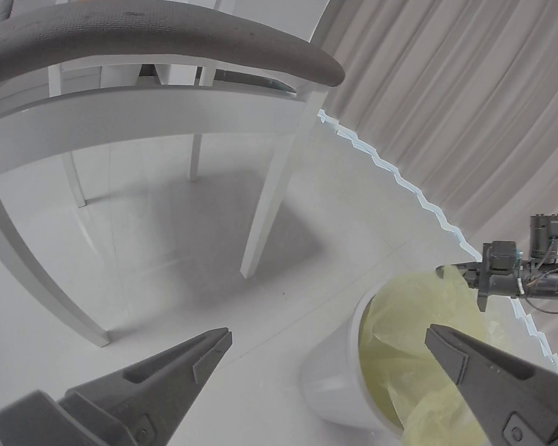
Quick one: depth of the spot at pixel (464, 107)?
A: 41.2 cm
B: 82.0 cm
B
Given the spot at pixel (394, 162) and the spot at pixel (203, 51), return the one closer to the camera.
A: the spot at pixel (203, 51)
B: the spot at pixel (394, 162)
A
Depth of the spot at pixel (185, 78) from the viewer?
A: 169.1 cm
B: 83.3 cm
C: 343.0 cm
D: 41.1 cm
B
Is the spot at pixel (285, 325) in excess of 30 cm from the lens?
A: No
B: Yes
B
how much farther is the spot at pixel (438, 180) compared to the spot at pixel (207, 249)
A: 11.3 cm
B: 24.8 cm
C: 54.4 cm
C
What's the length of the vector from the spot at pixel (185, 78) to the spot at pixel (285, 325)?
A: 106.1 cm
B: 69.5 cm
A
